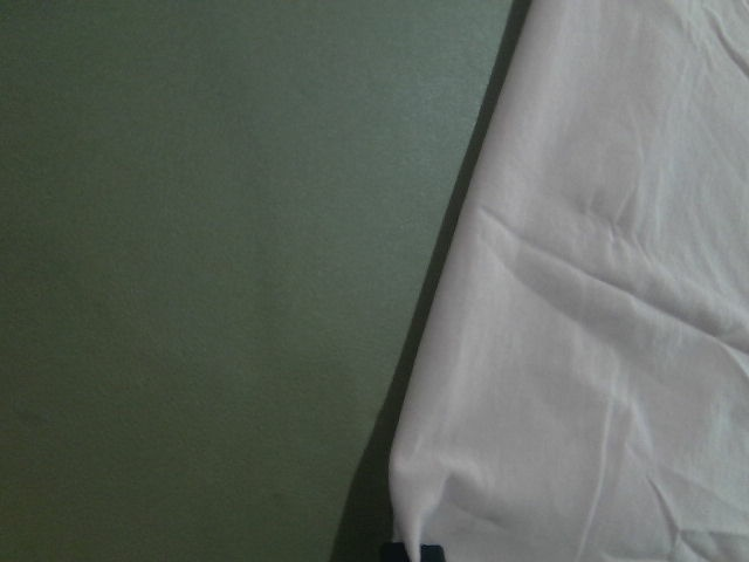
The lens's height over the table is 147 mm.
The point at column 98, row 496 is 0 mm above the table.
